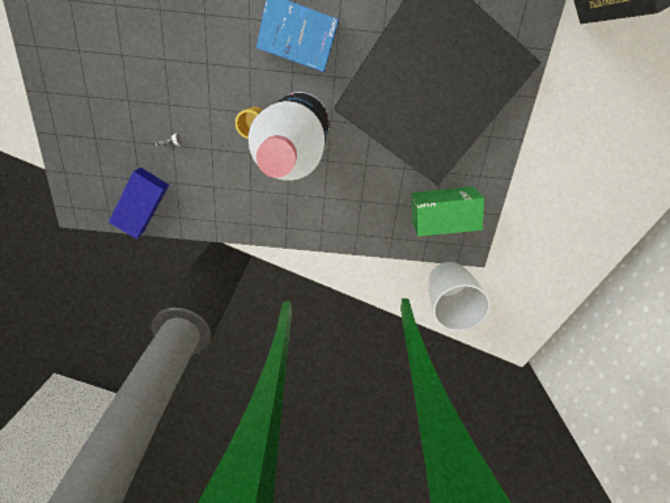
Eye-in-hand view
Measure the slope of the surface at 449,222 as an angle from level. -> 0 deg.
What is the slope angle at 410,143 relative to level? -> 0 deg.
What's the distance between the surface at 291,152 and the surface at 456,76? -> 0.23 metres.
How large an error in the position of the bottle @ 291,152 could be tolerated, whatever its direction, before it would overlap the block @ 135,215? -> 0.16 metres.
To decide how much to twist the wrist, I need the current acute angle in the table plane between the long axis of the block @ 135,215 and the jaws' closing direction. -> 52 deg.
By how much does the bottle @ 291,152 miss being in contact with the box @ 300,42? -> 0.03 metres.
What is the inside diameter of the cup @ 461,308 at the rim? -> 0.07 metres.
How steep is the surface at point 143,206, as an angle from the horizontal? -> 1 deg.
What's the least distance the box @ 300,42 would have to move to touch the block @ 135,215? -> 0.20 metres.
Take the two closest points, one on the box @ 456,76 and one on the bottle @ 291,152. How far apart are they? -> 0.01 metres.
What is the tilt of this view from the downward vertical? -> 27 deg.
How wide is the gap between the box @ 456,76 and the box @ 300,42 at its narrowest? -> 0.03 metres.
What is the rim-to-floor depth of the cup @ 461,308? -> 0.07 metres.
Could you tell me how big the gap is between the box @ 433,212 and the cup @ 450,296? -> 0.06 metres.
